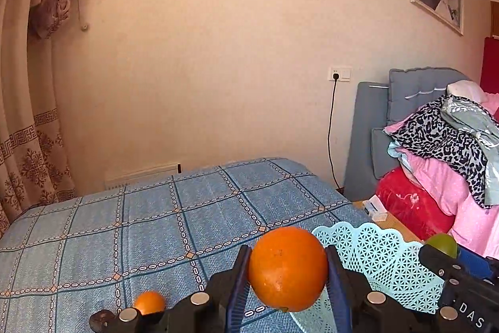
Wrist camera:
<question>For a 50 mm opening, is the orange narrow enough?</question>
<answer>Yes</answer>
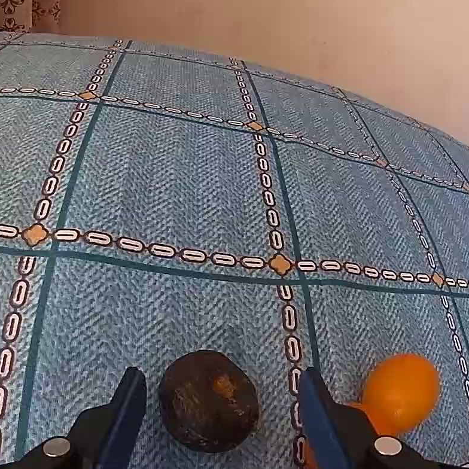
<question>For a 64 mm opening, is the dark brown round fruit at (209, 401) narrow enough?</question>
<answer>Yes</answer>
